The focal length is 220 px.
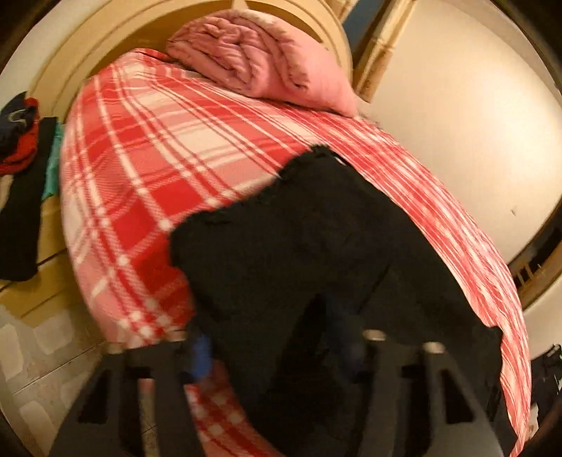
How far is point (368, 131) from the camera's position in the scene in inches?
26.38

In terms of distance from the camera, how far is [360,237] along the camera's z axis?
0.397ft

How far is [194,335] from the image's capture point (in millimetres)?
79

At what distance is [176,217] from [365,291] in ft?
0.42

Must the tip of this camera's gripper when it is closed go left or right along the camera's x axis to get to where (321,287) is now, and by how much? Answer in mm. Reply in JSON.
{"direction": "right", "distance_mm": 24}

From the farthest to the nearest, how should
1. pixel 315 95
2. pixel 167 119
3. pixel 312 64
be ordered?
1. pixel 315 95
2. pixel 312 64
3. pixel 167 119

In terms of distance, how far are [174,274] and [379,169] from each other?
0.39m

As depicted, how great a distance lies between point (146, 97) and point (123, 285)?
28.8cm

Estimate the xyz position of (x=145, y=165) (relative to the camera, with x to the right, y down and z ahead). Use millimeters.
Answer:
(-111, -63, 152)

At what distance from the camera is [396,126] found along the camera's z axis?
4.628 ft

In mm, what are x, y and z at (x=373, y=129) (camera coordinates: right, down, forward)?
(437, -489, 793)

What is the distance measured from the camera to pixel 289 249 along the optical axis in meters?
0.11

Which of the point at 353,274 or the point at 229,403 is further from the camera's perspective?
the point at 353,274

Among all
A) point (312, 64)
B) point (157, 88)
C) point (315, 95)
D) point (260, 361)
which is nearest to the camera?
point (260, 361)

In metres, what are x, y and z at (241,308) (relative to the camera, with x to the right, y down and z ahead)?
(-0.015, 0.031, 0.091)

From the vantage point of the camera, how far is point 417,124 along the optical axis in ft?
4.36

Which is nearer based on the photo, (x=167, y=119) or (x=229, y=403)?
(x=229, y=403)

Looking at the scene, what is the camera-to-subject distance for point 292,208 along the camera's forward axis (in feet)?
0.40

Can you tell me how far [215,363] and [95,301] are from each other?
0.299ft

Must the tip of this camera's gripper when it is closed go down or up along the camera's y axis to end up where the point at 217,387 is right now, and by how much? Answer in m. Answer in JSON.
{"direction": "down", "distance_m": 0.042}

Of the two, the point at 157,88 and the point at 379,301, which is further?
the point at 157,88

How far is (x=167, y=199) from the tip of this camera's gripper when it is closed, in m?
0.10

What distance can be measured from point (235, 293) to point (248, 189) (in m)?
0.10

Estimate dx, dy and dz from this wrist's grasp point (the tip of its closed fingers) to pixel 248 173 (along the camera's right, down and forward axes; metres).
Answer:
(-0.022, -0.092, 0.049)

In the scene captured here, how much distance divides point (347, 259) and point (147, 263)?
118mm

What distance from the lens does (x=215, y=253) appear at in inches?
3.83

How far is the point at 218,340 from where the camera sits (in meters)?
0.09
